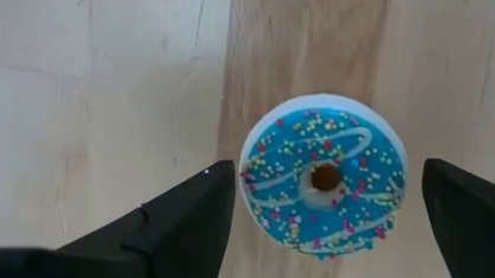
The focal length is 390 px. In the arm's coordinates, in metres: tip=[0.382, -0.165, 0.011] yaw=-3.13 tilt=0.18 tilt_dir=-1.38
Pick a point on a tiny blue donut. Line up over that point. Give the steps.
Tiny blue donut: pixel (324, 159)
Where the gripper would land: (332, 179)
Gap right in the picture ≈ -0.002 m
Gap up in the picture ≈ 0.007 m
Picture right, in the arm's axes = (cos(yaw), sin(yaw)) = (cos(-3.13), sin(-3.13)) = (-1.000, -0.012)
Picture up, in the arm's axes = (-sin(yaw), cos(yaw)) = (0.012, -1.000)
Move = gap right × picture right + gap up × picture up = -0.002 × (-1.000, -0.012) + 0.007 × (0.012, -1.000) = (0.002, -0.007) m
New position = tip + move = (0.382, -0.165) + (0.002, -0.007) = (0.384, -0.172) m
Distance to move = √(0.002² + (-0.007)²) = 0.007 m
Lined up before moving (within 0.02 m)? 0.007 < 0.02, so yes
